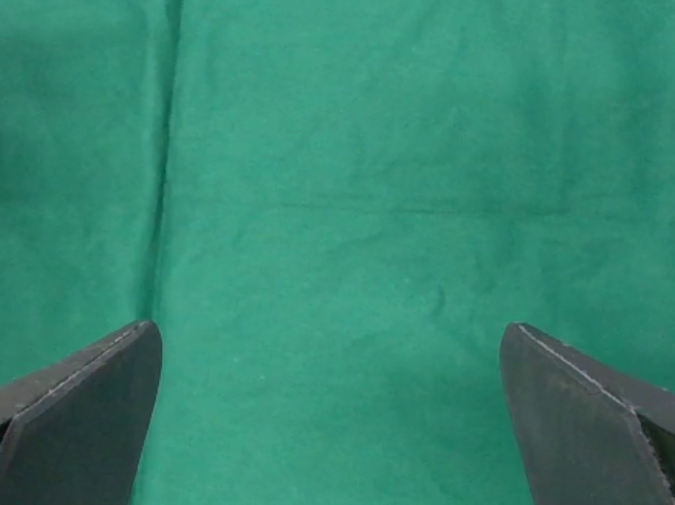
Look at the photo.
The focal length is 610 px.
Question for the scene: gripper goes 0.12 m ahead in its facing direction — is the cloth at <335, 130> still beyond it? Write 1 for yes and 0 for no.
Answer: 1
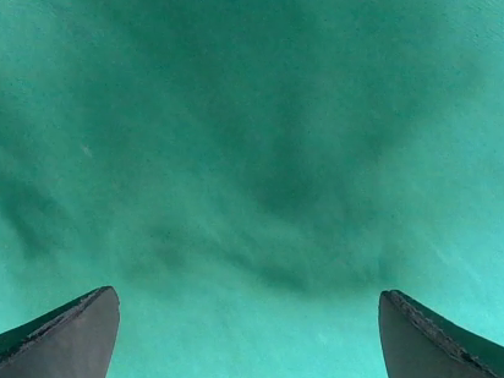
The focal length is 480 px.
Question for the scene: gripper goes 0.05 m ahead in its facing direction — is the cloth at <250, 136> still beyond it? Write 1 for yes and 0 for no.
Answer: 0
